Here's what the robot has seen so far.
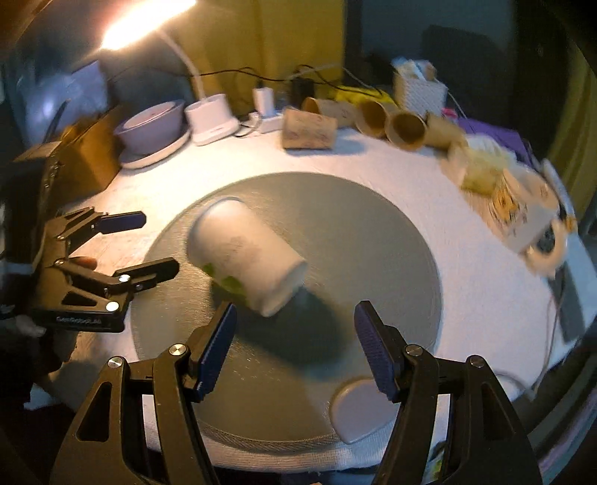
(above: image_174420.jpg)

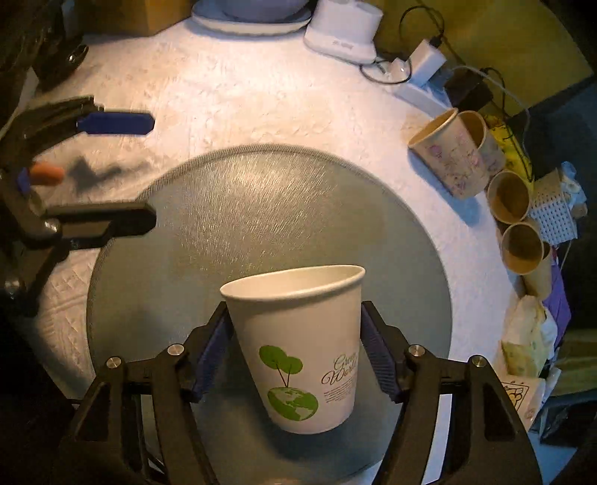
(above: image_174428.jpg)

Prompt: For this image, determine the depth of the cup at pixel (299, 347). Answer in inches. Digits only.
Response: 3.1

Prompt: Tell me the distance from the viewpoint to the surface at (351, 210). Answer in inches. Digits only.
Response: 6.9

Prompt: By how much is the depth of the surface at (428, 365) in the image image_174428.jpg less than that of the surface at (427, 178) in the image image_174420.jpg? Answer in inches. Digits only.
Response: 9.0

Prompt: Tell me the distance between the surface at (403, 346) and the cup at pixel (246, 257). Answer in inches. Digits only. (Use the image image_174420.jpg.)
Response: 4.3

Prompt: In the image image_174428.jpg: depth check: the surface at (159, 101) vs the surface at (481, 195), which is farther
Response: surface at (481, 195)

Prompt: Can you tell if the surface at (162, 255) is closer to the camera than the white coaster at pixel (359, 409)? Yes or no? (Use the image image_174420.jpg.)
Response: No.

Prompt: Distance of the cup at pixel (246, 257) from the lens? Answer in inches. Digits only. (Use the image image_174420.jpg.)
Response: 5.9

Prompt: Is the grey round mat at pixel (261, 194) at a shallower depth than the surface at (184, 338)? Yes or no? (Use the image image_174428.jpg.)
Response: No.

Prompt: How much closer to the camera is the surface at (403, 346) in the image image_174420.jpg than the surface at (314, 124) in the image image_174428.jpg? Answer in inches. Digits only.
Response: 4.5

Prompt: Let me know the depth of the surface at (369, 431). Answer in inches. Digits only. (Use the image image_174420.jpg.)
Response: 4.5

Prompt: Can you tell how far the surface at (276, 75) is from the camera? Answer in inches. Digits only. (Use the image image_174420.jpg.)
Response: 15.1

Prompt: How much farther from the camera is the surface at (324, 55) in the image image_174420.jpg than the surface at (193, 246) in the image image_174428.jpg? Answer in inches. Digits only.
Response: 8.2

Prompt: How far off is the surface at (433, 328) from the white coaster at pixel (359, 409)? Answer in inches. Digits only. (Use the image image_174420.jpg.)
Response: 3.6

